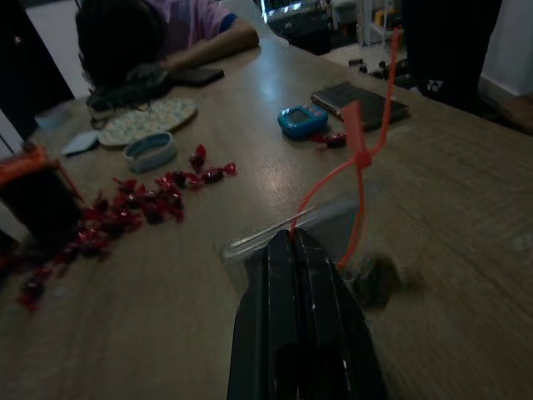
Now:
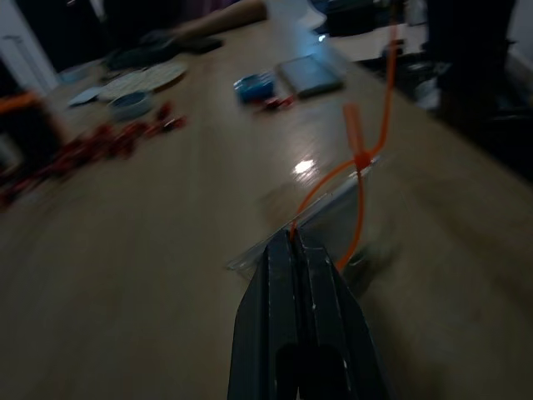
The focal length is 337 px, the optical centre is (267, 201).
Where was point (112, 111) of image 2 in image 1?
[132, 159]
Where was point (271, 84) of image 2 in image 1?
[326, 116]
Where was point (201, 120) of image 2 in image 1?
[255, 164]
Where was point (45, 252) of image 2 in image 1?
[131, 377]
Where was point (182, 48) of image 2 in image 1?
[175, 82]
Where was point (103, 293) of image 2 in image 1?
out of view
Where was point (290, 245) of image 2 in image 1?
on the gripper
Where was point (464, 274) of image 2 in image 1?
out of view
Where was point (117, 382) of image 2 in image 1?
out of view
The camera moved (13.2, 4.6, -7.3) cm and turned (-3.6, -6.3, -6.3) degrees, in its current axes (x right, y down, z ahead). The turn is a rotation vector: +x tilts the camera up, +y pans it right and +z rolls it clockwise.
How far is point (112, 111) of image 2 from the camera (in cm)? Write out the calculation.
Match in image 1: (132, 159)
Lens distortion: small
Corrected for the turn = (132, 159) rotated by (3.6, 6.3, 6.3) degrees = (178, 127)
Disparity in x = 178 - 112 = 66 px
Pixels from centre = 178 - 267 = -89 px
Depth = (focal length · move right - pixels from centre · move ahead) / disparity = (337 · 13.2 - (-89) · (-7.3)) / 66 = (4448.4 - 649.7) / 66 = 3798.7 / 66 = 57.6 cm
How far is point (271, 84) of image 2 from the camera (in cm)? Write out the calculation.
Match in image 1: (326, 116)
Lens distortion: small
Corrected for the turn = (326, 116) rotated by (3.6, 6.3, 6.3) degrees = (377, 100)
Disparity in x = 377 - 271 = 106 px
Pixels from centre = 377 - 267 = 110 px
Depth = (focal length · move right - pixels from centre · move ahead) / disparity = (337 · 13.2 - 110 · (-7.3)) / 106 = (4448.4 - (-803)) / 106 = 5251.4 / 106 = 49.5 cm
